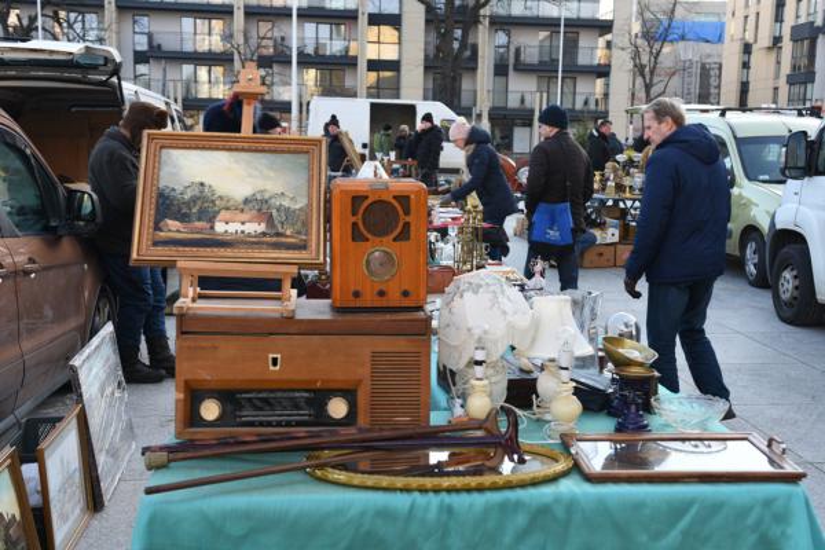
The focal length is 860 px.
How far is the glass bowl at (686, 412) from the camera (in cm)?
264.3
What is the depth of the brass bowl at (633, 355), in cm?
289.6
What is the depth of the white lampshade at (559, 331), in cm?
275.0
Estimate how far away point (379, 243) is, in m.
2.385
